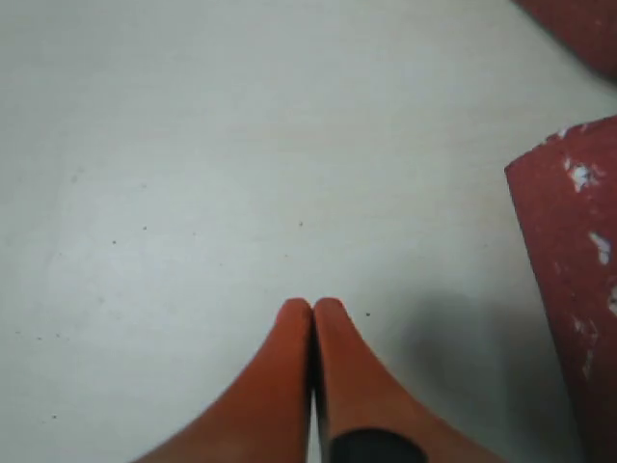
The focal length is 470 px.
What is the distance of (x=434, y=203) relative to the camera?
17.8 centimetres

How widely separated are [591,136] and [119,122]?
165 mm

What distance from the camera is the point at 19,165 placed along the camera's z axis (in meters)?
0.194

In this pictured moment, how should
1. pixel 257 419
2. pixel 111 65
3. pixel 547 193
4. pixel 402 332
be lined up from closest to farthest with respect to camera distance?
pixel 257 419 → pixel 547 193 → pixel 402 332 → pixel 111 65

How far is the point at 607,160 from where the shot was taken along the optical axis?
10.5 centimetres

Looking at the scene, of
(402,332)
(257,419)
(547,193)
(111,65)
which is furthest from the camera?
(111,65)

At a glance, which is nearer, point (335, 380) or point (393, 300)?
point (335, 380)

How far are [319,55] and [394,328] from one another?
11.0 cm

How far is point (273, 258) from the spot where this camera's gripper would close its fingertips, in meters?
0.063

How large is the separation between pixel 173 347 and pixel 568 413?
0.460ft

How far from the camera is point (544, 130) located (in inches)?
7.01

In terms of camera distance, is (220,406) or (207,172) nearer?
(220,406)

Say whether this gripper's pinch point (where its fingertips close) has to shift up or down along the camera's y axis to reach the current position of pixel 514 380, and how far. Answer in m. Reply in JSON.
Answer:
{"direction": "down", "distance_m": 0.027}

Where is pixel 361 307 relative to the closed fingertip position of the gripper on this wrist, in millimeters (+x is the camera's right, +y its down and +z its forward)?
(18, 4, 54)

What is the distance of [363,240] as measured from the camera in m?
0.178

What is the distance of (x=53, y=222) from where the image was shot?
0.620 feet

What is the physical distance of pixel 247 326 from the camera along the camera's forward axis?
176 mm

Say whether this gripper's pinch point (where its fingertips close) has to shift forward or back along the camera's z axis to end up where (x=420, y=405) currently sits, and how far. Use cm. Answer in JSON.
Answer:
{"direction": "back", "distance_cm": 4.7}

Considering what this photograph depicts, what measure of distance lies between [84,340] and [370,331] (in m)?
0.107

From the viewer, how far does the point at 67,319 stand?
182 millimetres

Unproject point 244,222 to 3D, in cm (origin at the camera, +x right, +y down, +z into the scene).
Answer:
(-2.4, 0.5, 18.3)

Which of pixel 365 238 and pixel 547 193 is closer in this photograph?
pixel 547 193

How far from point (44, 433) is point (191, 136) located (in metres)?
0.123

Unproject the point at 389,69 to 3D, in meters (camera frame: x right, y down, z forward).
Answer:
(0.033, -0.055, 0.188)

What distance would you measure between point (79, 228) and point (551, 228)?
0.543ft

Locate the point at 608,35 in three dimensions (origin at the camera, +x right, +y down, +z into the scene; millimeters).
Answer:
(95, -55, 150)

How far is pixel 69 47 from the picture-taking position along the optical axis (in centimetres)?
20.1
